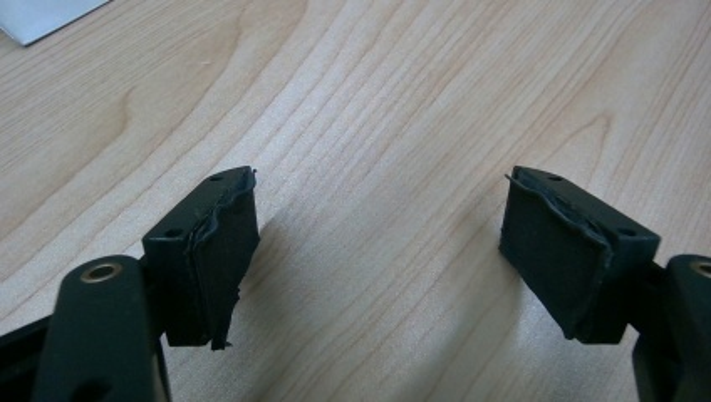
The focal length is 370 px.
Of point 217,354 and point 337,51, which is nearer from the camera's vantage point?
point 217,354

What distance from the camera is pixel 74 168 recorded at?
114 mm

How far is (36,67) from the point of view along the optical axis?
0.429ft

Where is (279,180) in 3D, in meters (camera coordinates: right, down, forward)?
(-0.024, -0.007, 0.112)

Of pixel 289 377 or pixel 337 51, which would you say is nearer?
pixel 289 377

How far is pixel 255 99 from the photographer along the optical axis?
12.5cm

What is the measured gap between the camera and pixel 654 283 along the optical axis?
63 millimetres

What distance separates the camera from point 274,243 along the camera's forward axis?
0.341 ft

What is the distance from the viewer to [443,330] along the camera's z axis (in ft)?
0.310

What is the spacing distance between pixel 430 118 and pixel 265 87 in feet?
0.190

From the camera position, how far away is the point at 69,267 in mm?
101

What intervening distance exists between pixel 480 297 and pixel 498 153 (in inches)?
1.85

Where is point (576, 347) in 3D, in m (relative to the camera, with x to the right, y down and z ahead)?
(0.057, 0.038, 0.093)

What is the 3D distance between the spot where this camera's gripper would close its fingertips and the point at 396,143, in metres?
0.022

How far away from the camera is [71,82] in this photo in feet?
0.420

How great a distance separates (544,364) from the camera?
91 mm

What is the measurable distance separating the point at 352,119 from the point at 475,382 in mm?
85

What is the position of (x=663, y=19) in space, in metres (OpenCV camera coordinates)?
(0.121, -0.072, 0.143)

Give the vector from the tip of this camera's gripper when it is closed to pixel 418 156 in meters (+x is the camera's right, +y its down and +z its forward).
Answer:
(0.010, -0.016, 0.005)

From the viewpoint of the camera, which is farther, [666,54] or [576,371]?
[666,54]

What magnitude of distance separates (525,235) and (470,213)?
0.086 ft

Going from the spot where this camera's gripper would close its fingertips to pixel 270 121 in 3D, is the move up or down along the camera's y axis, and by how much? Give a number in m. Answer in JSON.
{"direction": "up", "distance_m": 0.029}

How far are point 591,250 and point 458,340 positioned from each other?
43 millimetres

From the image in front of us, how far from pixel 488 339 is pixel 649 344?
0.126 feet

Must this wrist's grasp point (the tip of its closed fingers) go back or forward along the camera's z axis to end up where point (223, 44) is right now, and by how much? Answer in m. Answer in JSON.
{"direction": "forward", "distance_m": 0.025}
